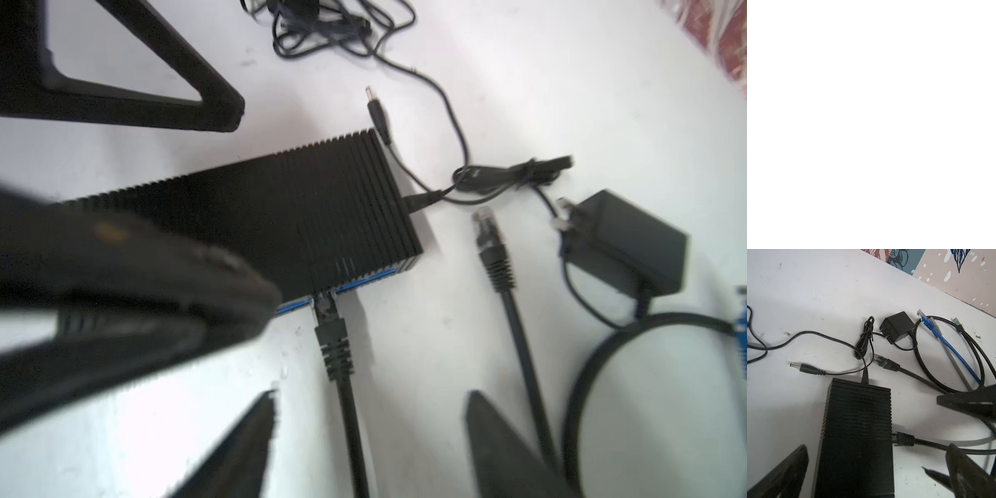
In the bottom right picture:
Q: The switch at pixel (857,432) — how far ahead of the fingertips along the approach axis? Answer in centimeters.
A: 3 centimeters.
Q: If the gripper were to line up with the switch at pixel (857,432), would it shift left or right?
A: The answer is left.
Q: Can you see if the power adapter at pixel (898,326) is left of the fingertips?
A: No
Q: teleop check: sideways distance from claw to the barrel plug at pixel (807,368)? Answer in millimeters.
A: Maybe 73 millimeters left.
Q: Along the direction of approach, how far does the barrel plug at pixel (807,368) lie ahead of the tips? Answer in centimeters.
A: 8 centimeters from the fingertips.
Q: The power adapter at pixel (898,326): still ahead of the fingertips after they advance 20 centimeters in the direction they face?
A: No
